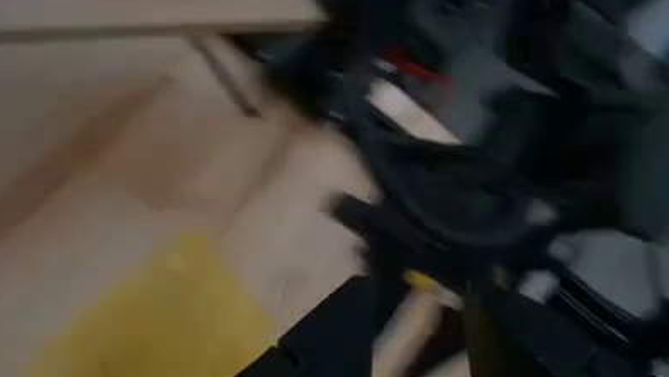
The difference in camera distance, the spot at pixel 644,303 minus the spot at pixel 410,24, is 2131 millimetres.
